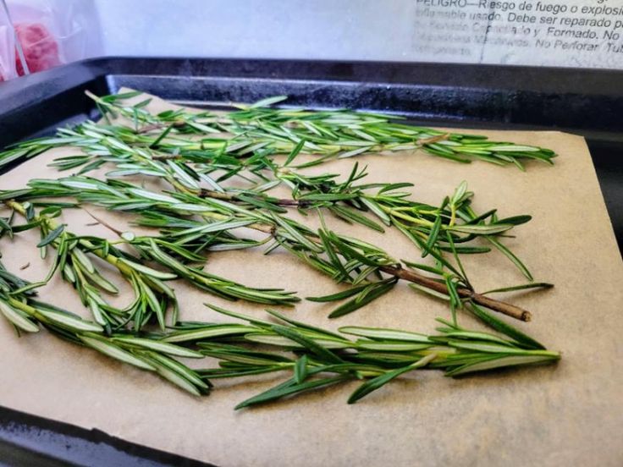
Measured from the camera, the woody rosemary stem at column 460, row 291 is 31.1 cm away.
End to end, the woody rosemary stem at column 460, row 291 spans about 6.5 cm.
